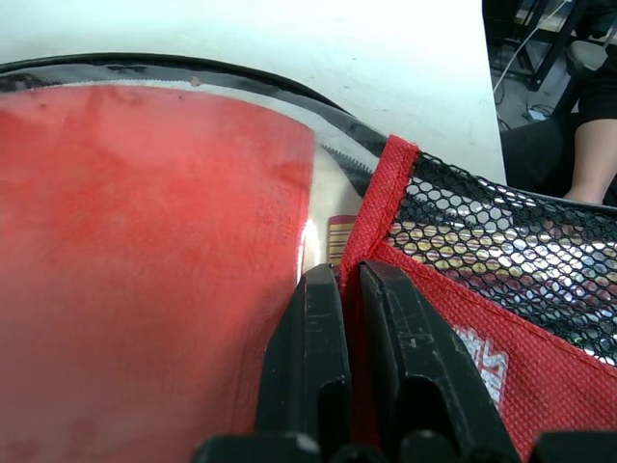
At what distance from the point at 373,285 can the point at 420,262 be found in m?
0.030

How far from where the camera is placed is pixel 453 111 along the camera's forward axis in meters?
0.218

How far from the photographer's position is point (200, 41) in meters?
0.235

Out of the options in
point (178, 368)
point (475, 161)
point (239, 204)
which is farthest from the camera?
point (475, 161)

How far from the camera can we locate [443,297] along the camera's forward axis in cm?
10.3

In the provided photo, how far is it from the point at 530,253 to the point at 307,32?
8.39 inches

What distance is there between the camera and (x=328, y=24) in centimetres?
26.6

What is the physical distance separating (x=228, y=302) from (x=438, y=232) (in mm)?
64

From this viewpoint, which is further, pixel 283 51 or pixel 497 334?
pixel 283 51

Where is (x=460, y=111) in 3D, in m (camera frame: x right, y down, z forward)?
(0.088, -0.071, 0.219)

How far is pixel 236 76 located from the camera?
0.156 metres

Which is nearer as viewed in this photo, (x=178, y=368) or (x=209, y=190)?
(x=178, y=368)

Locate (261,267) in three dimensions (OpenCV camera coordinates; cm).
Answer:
(-1.3, 0.9, 10.4)

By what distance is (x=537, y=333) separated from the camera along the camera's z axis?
100mm

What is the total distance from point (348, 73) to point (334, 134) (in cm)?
11.4

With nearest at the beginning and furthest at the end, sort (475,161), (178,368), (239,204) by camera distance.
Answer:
(178,368), (239,204), (475,161)

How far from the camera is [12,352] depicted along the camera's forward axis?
0.281 feet

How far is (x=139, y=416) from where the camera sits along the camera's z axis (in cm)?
8.1

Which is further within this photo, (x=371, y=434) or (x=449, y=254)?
(x=449, y=254)

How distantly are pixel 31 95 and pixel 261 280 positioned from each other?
0.112 meters

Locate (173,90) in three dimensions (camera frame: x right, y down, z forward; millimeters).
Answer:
(-53, -56, 147)

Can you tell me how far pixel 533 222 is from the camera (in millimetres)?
116
